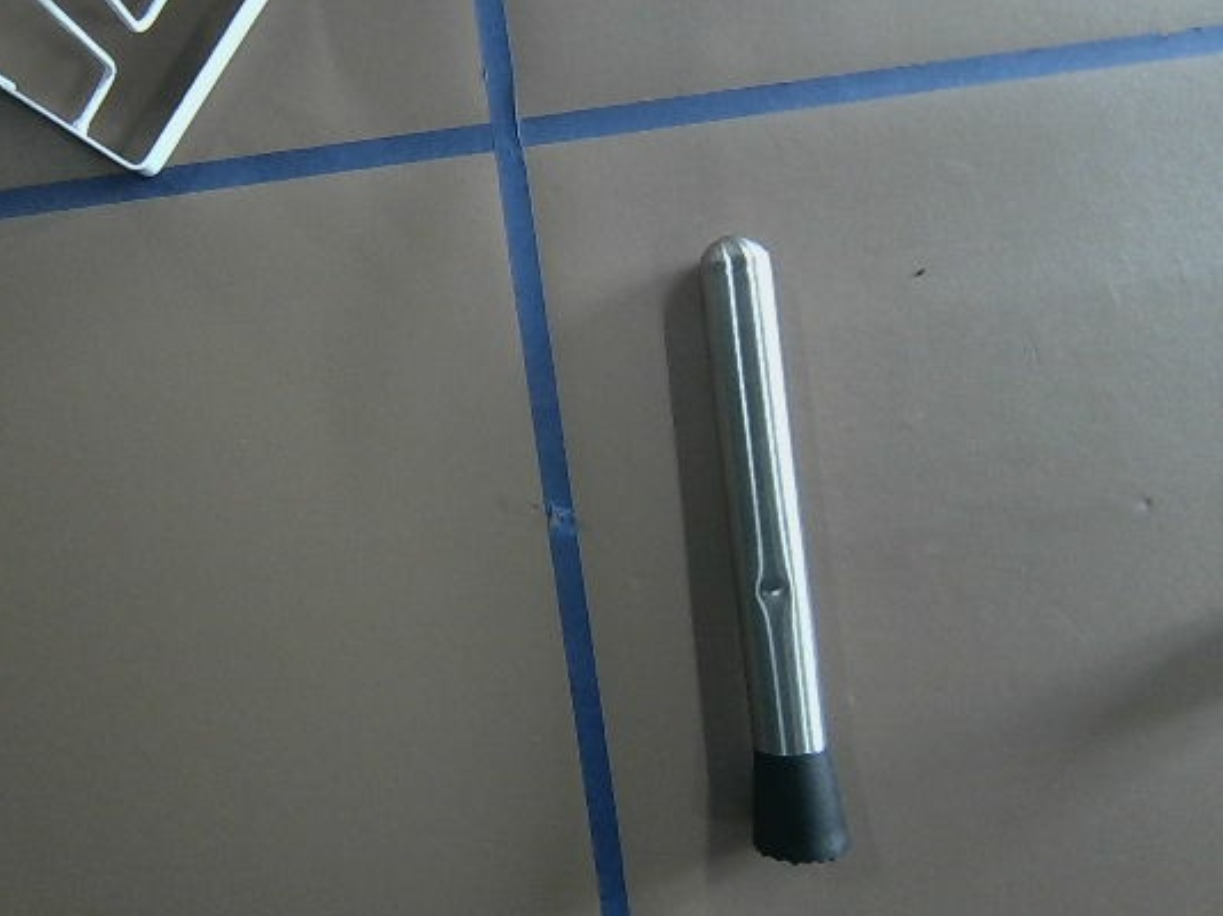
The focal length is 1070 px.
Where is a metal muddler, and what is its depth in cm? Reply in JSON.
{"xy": [798, 795], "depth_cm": 35.4}
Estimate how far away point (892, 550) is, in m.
0.373
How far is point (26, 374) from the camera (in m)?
0.364
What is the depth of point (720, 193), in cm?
36.9
